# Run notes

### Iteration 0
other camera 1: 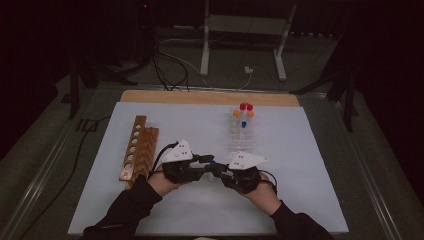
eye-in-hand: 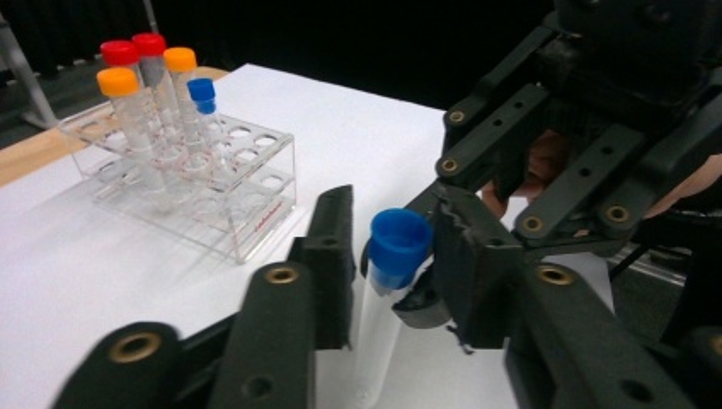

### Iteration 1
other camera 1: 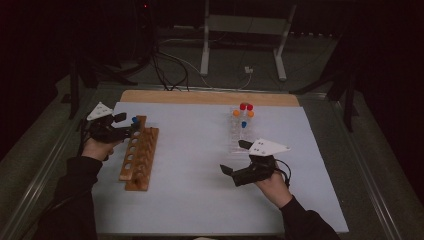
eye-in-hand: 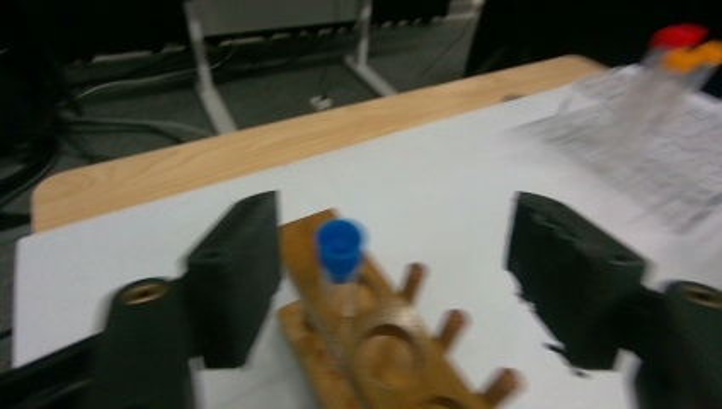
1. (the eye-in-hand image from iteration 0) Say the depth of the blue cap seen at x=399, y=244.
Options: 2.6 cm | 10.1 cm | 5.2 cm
10.1 cm
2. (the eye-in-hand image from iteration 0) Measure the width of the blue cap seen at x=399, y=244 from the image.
1.7 cm
